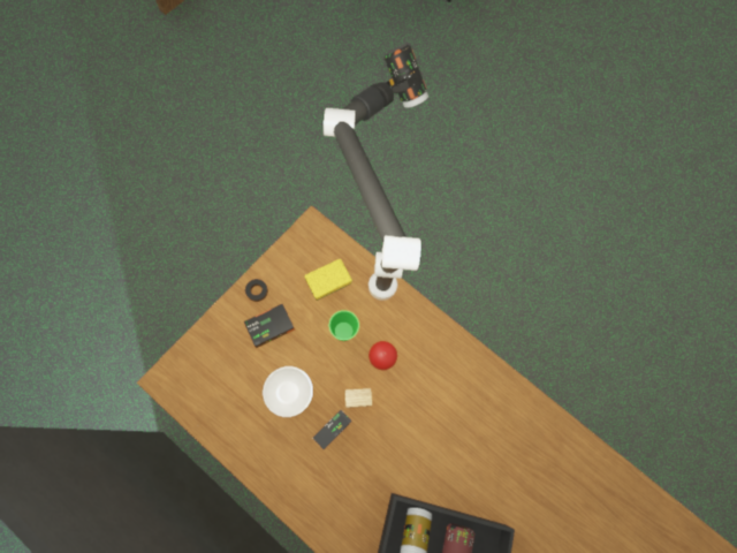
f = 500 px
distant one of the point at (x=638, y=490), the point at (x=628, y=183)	The point at (x=628, y=183)
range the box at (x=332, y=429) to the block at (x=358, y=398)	0.6ft
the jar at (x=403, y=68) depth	4.0ft
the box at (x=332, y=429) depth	3.8ft
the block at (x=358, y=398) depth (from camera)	4.3ft
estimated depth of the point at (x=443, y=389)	4.5ft
